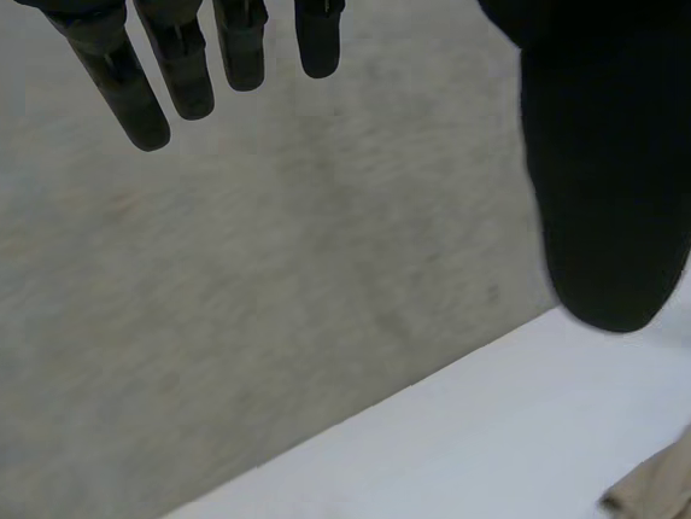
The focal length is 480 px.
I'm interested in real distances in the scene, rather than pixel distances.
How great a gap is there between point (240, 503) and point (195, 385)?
165mm

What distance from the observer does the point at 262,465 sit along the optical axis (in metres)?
0.679

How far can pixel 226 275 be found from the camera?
655mm

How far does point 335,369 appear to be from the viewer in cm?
70.7

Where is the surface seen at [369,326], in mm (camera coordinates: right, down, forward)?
(36, 101, 719)

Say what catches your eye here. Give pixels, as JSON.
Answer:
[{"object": "shorts", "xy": [672, 493]}]

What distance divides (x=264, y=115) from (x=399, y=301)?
1.110 feet

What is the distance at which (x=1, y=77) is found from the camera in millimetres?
567

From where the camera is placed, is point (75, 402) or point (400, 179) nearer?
point (75, 402)

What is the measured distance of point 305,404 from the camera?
697 mm

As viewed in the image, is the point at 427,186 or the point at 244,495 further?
the point at 427,186

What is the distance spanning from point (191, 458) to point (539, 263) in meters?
0.620

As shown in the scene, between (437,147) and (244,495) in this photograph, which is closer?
(244,495)

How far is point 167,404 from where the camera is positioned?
0.642 m

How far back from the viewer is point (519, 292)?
2.587 feet

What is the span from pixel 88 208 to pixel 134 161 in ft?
0.277

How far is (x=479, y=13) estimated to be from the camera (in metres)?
0.746

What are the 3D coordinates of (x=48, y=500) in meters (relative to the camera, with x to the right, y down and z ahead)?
(-0.388, 0.315, 0.607)
